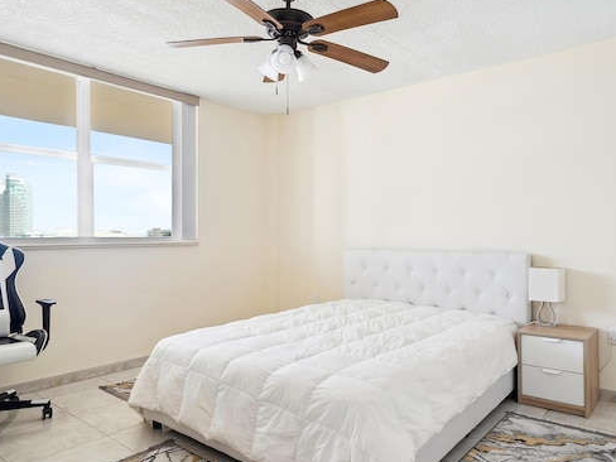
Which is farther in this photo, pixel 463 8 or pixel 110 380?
pixel 110 380

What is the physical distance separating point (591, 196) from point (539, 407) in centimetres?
158

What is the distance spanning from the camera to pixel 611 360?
317 cm

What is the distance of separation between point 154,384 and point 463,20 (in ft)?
9.81

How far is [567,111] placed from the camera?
3363 millimetres

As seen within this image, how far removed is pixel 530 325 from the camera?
11.0ft

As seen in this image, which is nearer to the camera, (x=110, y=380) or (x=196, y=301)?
(x=110, y=380)

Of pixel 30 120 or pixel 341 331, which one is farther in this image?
pixel 30 120

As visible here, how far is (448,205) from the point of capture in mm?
4030

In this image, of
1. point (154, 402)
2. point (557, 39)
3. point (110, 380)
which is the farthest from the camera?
point (110, 380)

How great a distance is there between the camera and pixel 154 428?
287 cm

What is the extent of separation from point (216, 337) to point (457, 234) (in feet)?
7.62

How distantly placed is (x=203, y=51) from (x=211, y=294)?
2484 mm

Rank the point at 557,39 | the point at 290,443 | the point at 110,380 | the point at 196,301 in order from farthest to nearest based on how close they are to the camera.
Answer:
the point at 196,301
the point at 110,380
the point at 557,39
the point at 290,443

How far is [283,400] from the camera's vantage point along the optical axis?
80.7 inches

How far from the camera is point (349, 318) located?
11.1 feet

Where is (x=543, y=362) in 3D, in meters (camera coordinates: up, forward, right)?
(-0.92, 3.05, 1.64)

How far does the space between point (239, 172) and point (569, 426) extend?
390cm

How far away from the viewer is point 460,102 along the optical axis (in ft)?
12.9

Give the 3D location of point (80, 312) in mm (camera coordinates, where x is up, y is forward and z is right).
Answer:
(-681, 3870, -1899)

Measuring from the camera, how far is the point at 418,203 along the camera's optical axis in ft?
13.9

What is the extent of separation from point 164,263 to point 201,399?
7.52 ft

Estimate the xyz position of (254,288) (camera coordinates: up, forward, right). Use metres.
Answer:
(-0.67, 5.31, -0.62)
